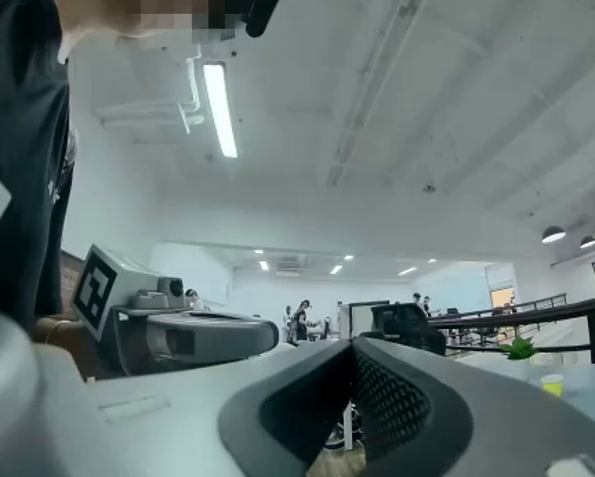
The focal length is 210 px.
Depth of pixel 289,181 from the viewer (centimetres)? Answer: About 387.4 centimetres.
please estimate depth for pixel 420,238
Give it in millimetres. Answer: About 3643 millimetres.
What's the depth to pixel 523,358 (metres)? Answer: About 0.452 metres.
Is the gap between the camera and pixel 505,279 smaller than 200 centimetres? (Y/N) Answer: N.
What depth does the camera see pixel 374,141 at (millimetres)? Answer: About 2986 millimetres.
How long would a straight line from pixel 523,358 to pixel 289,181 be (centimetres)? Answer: About 389.7 centimetres.
